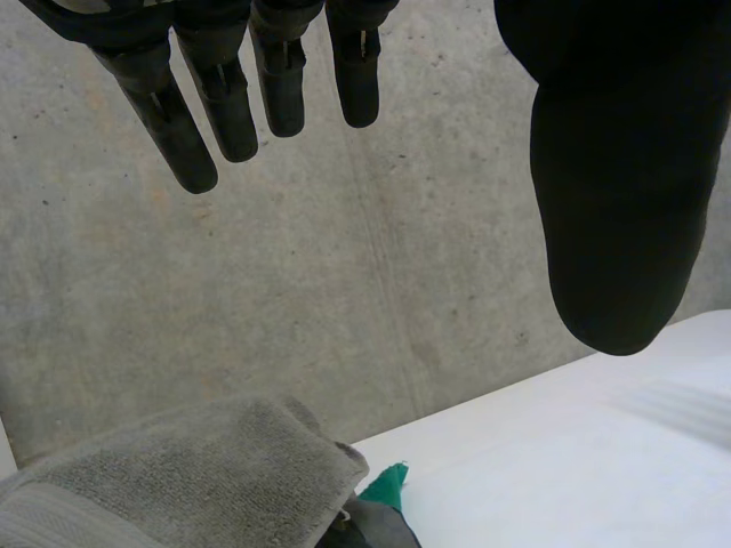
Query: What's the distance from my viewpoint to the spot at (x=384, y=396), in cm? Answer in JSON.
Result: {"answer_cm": 73.0}
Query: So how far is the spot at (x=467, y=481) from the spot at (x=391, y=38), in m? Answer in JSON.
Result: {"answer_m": 0.668}
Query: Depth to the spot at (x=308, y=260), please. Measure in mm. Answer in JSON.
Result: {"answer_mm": 699}
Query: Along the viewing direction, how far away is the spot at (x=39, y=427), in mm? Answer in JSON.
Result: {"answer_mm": 610}
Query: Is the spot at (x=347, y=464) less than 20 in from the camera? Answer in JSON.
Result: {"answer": true}
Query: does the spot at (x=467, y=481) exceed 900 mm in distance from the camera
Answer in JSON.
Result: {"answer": false}
